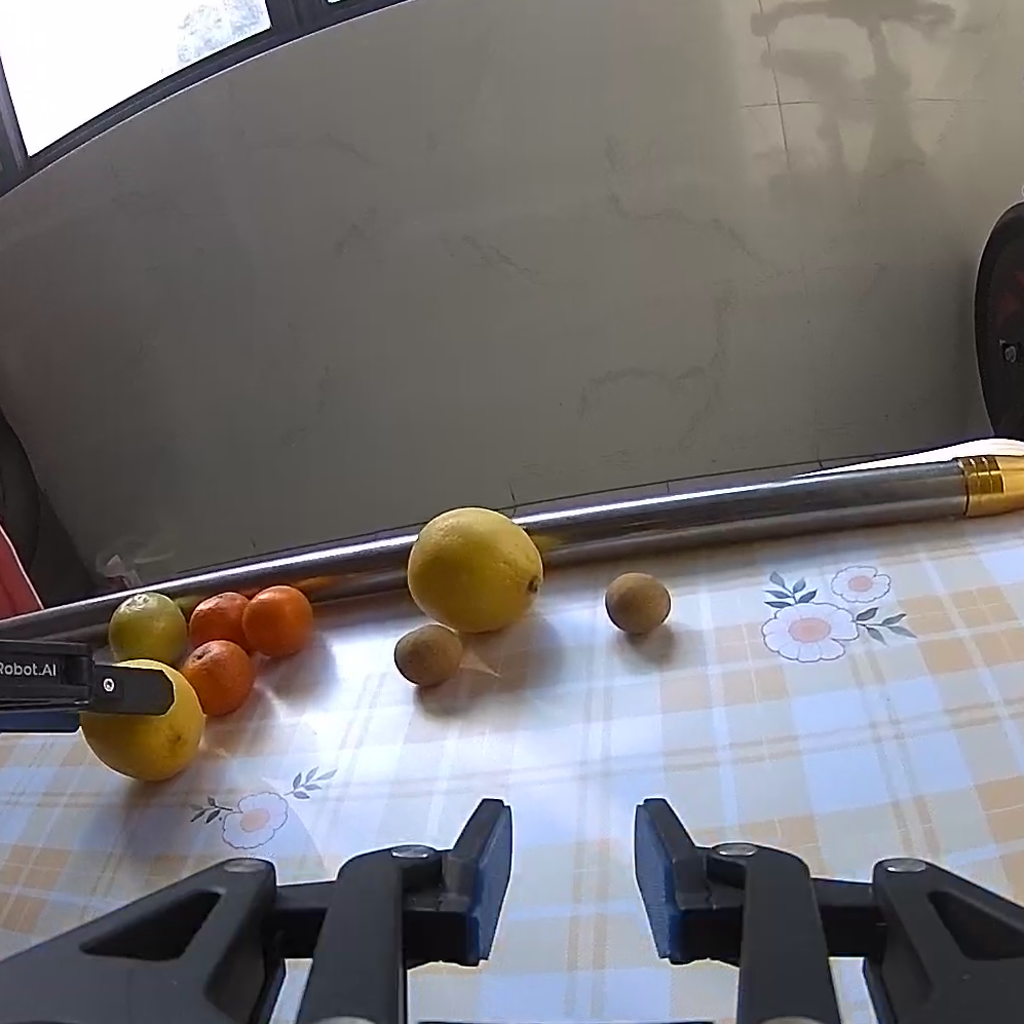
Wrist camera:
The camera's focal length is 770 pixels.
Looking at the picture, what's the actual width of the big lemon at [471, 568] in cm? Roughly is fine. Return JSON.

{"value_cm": 6}

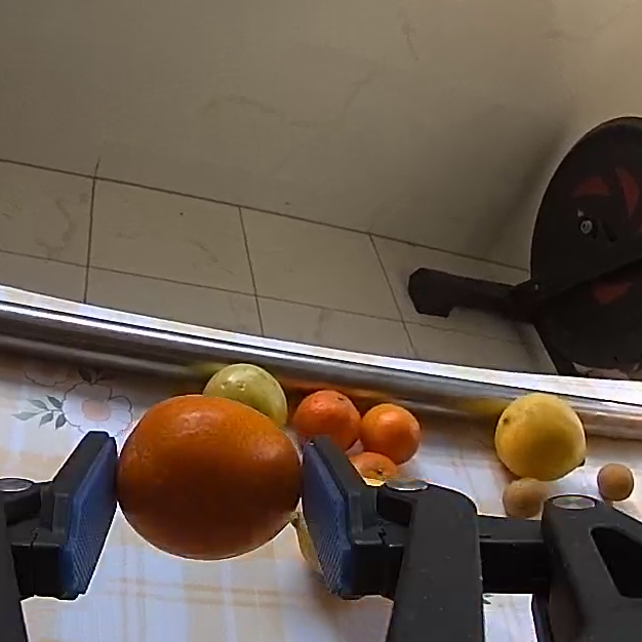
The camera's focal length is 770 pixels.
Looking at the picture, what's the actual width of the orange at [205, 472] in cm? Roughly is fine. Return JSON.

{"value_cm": 3}

